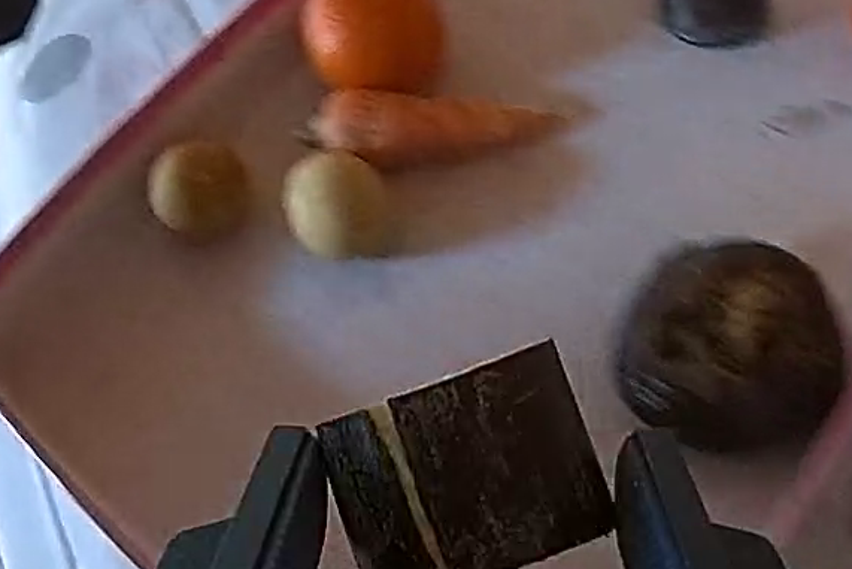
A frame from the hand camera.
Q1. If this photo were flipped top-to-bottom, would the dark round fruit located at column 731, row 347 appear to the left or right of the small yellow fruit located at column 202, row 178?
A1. right

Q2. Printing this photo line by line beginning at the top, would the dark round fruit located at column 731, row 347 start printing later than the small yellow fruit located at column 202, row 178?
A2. yes

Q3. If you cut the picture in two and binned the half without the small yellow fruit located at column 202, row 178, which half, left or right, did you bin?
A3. right

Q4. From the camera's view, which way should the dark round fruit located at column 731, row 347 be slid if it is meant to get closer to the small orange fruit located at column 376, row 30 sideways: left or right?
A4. left

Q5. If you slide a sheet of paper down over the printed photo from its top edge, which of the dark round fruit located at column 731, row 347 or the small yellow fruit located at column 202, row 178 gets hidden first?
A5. the small yellow fruit

